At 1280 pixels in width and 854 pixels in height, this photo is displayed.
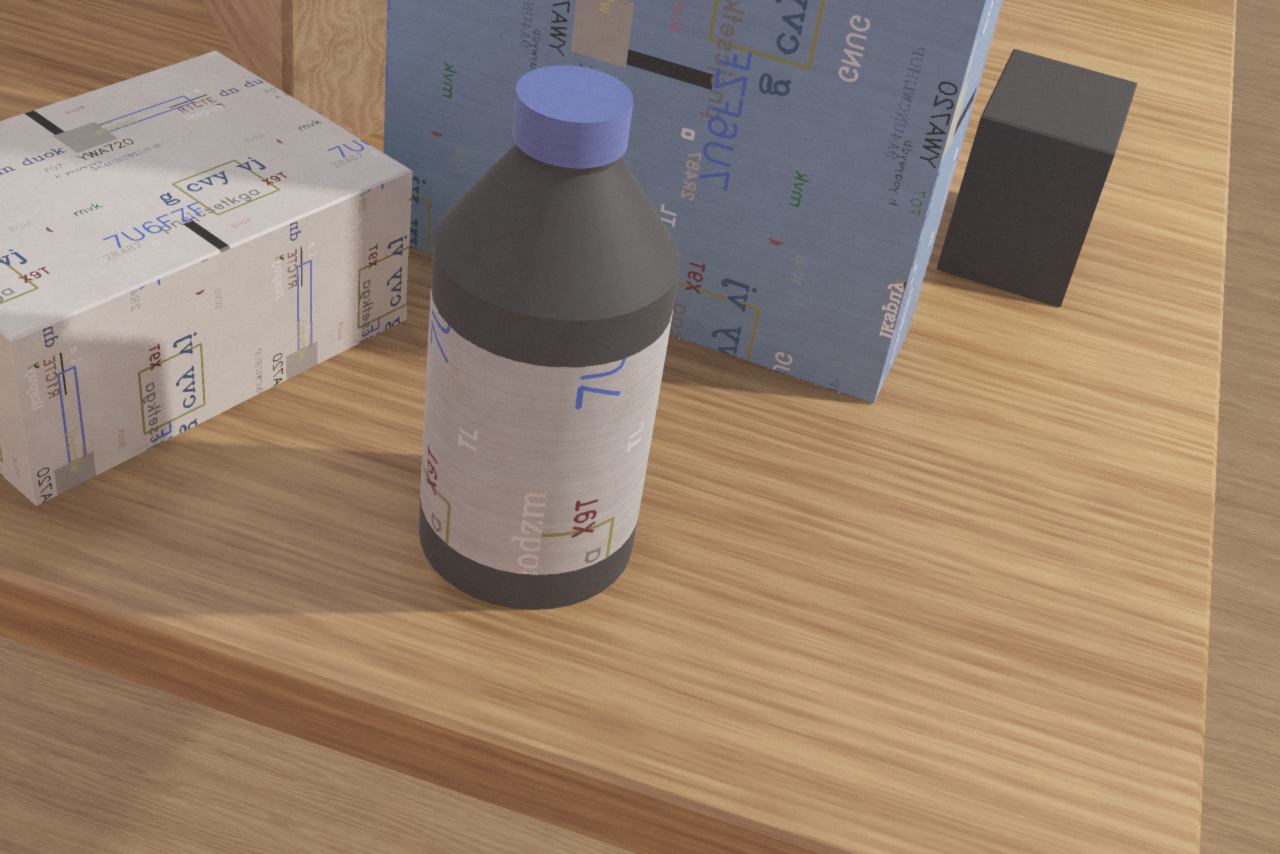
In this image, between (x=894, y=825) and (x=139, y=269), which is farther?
(x=139, y=269)

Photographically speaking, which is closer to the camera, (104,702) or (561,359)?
(561,359)

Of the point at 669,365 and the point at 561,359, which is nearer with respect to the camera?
the point at 561,359

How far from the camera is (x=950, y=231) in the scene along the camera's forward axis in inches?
25.33

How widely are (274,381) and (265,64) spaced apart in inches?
7.46

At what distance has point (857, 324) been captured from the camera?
564 millimetres

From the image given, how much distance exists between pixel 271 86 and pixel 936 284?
0.27 metres

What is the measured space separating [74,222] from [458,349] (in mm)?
147

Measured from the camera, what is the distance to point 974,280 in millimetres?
652

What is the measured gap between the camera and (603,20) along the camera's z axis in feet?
1.75

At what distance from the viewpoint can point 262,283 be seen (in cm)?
51.6

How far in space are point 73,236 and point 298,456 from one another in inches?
3.81

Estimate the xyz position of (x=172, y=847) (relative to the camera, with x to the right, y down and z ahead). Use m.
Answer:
(-0.403, 0.362, 1.388)

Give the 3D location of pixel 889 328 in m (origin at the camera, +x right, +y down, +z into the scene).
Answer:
(0.087, -0.034, 0.560)

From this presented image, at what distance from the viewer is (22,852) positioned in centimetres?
136.6

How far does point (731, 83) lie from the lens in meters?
0.53

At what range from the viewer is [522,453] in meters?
0.44
